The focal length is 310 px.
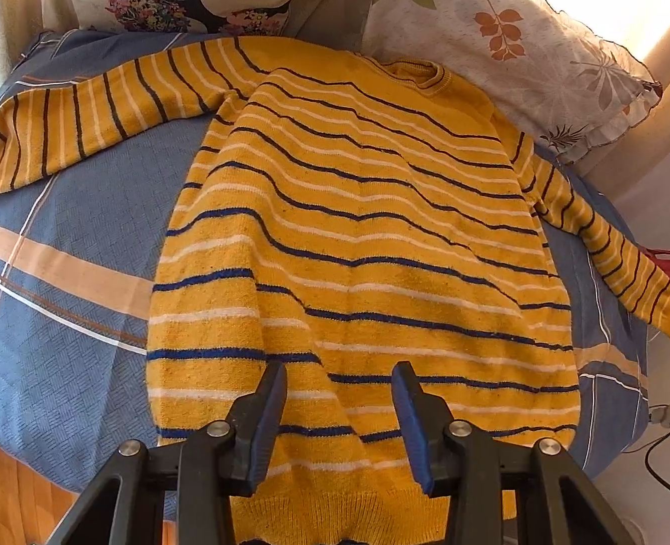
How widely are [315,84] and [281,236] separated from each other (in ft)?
0.594

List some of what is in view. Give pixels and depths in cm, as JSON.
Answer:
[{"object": "sweater", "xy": [357, 252], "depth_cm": 21.4}]

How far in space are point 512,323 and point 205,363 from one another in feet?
0.713

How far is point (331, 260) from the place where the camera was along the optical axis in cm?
20.8

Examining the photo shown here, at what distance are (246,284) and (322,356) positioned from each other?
0.065 m

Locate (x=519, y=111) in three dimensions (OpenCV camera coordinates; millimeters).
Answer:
(277, -249, 359)

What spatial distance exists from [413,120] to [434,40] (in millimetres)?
142

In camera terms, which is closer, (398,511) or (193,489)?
(193,489)

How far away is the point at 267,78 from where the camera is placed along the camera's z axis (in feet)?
0.818

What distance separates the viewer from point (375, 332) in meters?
0.191

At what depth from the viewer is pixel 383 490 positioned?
0.137 metres

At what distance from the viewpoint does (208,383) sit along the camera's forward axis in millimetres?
131

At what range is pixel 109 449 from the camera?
0.118 m

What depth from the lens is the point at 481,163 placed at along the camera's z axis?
0.298 meters

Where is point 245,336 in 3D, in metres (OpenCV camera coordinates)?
(-0.043, 0.030, 0.141)

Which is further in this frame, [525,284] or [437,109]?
[437,109]

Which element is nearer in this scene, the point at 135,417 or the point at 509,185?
the point at 135,417

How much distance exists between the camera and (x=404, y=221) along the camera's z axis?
8.93 inches
